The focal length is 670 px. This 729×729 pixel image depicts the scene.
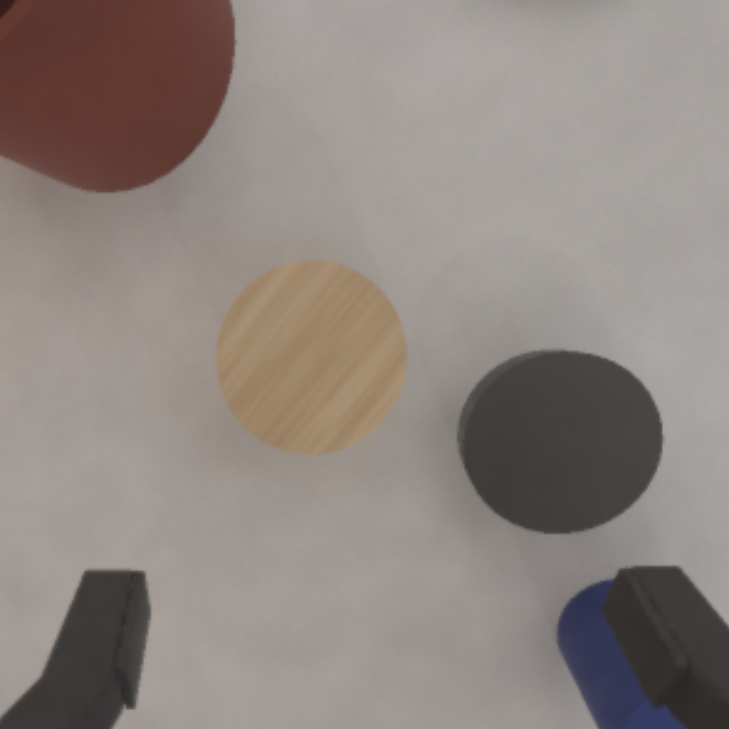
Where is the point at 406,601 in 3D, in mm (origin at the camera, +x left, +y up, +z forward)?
(-15, -83, 227)

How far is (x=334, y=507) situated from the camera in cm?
22.7

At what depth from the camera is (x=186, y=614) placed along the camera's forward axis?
0.232m

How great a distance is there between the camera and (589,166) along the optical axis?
0.219 m

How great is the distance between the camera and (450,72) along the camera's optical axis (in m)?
0.220

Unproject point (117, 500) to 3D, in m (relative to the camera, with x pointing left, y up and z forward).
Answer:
(0.091, -0.050, 0.231)

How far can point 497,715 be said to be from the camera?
227 mm

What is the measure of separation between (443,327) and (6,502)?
0.173 meters

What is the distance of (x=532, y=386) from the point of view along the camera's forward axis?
0.201 m

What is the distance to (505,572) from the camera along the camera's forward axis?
225 millimetres

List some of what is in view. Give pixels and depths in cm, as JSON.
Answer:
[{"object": "cylinder", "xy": [312, 357], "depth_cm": 18.9}]

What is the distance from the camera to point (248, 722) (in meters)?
0.232

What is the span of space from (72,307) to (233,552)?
0.105m
